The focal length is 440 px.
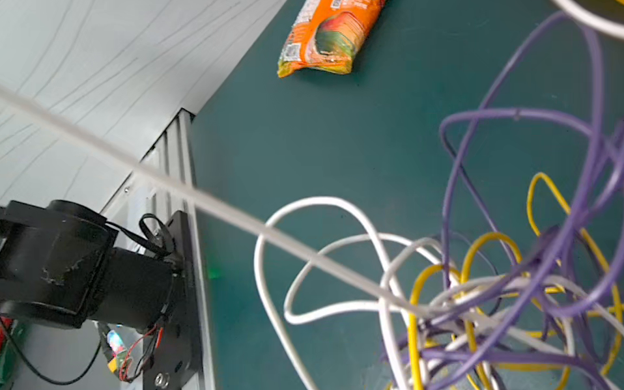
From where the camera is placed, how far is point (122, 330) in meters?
0.502

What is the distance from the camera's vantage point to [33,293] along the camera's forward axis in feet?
1.266

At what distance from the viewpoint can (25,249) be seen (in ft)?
1.272

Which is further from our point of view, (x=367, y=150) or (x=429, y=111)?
(x=367, y=150)

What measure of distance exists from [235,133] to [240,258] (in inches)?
6.83

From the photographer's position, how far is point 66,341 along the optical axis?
0.659 m

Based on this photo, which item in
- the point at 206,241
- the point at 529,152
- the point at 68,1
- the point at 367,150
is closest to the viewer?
the point at 529,152

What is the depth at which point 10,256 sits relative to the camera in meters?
0.384

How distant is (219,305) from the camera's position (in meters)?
0.432

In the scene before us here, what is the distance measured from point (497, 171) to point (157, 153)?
0.572 meters

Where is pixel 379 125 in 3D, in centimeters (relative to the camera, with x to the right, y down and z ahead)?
(5.9, -5.5, 36.5)

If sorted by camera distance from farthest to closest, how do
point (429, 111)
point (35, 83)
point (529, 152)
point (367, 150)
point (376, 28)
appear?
point (35, 83) → point (376, 28) → point (367, 150) → point (429, 111) → point (529, 152)

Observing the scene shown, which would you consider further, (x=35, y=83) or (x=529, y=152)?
(x=35, y=83)

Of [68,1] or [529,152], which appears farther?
[68,1]

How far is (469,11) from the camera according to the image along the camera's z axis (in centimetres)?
33.9

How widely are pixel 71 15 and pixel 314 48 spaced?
1.134 feet

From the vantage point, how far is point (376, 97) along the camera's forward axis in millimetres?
384

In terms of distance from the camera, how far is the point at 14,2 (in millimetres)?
608

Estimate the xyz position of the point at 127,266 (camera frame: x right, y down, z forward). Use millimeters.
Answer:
(-154, 58, 446)

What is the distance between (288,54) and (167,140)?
301 millimetres

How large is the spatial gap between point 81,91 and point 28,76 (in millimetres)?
55

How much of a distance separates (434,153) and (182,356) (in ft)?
0.896

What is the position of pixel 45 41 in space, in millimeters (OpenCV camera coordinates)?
(-315, -179, 638)
